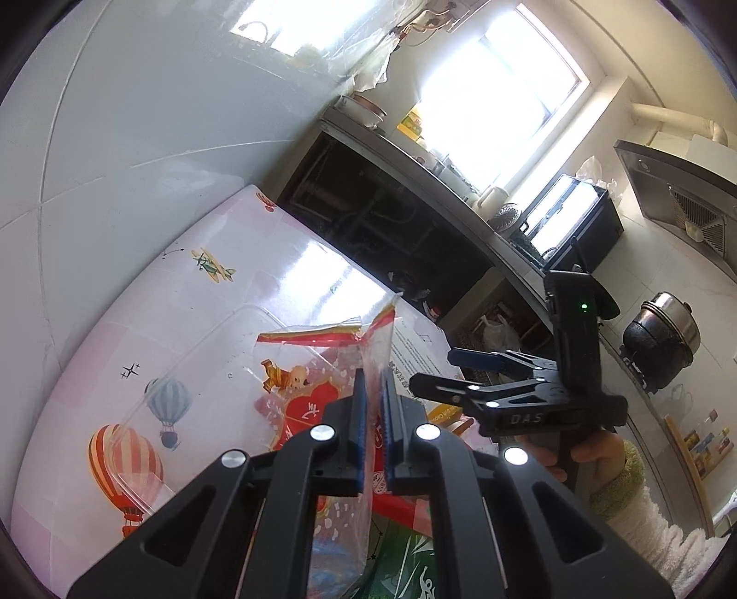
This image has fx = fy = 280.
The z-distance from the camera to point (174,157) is 22 centimeters.
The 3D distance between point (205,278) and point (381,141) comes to 97 centimeters.
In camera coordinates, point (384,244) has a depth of 154 centimeters.
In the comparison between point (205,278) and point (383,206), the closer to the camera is point (205,278).
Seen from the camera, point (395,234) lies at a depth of 151 centimeters.
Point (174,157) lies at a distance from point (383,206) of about 130 centimeters.
